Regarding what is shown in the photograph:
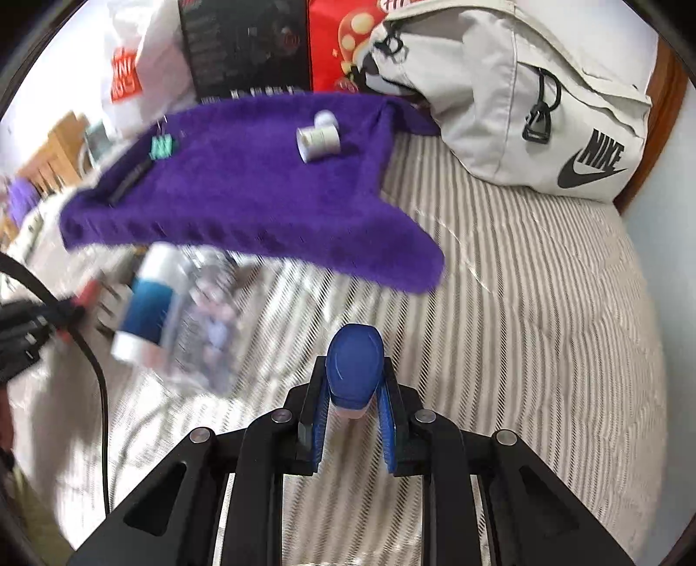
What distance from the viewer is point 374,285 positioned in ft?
0.52

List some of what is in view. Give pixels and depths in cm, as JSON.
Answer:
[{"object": "small blue-capped bottle", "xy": [355, 364], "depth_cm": 9.3}, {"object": "grey Nike backpack", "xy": [522, 100], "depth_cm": 13.3}]

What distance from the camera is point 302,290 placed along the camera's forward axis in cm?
15.7

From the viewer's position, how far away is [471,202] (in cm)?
20.0

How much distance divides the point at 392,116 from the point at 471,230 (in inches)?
5.39

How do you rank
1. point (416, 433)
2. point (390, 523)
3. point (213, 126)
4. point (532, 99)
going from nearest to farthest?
point (416, 433), point (390, 523), point (532, 99), point (213, 126)

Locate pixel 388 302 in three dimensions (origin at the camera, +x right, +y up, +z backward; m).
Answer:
(0.020, -0.004, -0.154)

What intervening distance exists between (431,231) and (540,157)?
12.9cm

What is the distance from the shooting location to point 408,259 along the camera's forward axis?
0.14 m

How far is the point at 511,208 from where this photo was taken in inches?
7.88

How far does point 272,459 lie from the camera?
5.9 cm

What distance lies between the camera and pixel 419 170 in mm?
219

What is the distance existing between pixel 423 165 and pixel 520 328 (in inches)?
6.60

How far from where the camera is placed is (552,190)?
0.637ft

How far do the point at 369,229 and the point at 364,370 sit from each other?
0.234ft

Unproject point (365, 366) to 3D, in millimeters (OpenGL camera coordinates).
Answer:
(4, -25, -93)

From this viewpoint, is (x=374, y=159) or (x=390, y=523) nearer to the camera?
(x=390, y=523)

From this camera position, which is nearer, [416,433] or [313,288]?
[416,433]
